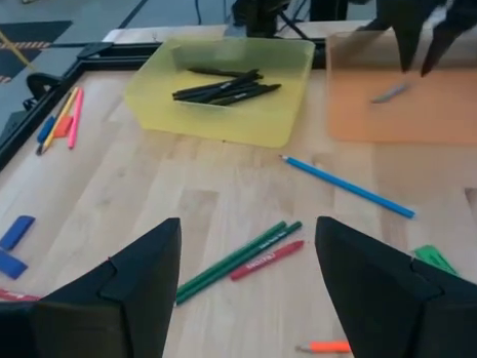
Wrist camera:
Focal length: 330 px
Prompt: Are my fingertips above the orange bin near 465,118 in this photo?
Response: No

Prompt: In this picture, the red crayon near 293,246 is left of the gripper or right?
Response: Right

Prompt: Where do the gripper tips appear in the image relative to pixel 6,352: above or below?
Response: Above

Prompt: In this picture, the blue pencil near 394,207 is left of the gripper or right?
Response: Right

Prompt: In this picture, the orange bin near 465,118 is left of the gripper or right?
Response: Right

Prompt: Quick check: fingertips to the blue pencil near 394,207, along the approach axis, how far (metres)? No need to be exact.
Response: 0.24 metres

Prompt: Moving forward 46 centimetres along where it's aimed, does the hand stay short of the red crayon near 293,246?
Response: No

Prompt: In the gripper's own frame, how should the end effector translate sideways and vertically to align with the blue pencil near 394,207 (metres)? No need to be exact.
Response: 0.18 metres to the right, 0.10 metres down

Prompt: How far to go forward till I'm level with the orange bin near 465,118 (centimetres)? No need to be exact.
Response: 29 centimetres

